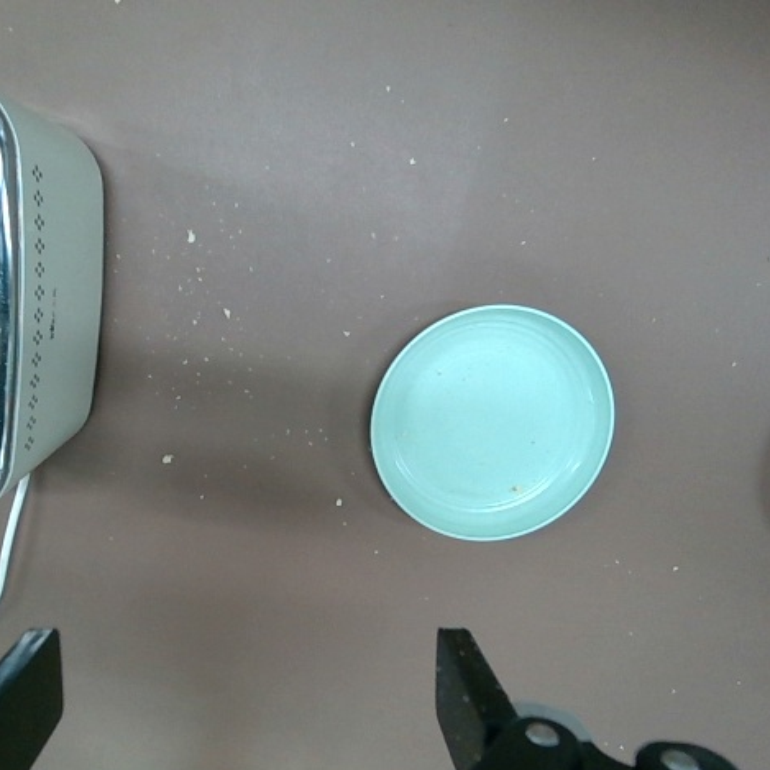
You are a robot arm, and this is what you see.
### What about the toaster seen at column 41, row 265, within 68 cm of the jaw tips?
yes

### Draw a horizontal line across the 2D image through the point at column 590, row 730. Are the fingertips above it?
yes

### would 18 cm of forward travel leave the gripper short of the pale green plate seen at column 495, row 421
yes

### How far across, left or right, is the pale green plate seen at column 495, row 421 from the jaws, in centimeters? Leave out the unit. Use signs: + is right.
+18.0

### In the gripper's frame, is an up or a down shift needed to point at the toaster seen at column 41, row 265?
up

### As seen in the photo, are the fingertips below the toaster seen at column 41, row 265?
yes

